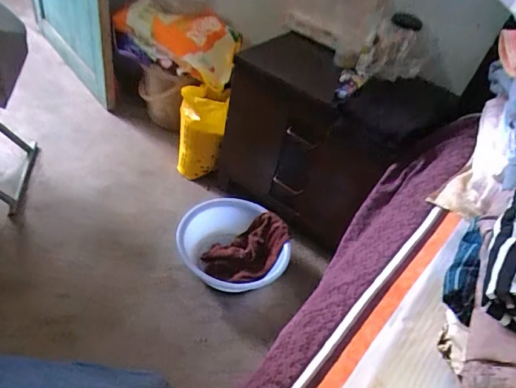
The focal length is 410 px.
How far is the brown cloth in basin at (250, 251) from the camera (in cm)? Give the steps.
Endpoints: (207, 274), (286, 223)
Actual span ≈ 28.7 cm
Apparent span = √((286 − 207)² + (274 − 223)²) = 94 px
Depth = focal length × actual span / apparent span = 410 × 28.7 / 94 = 125.2 cm
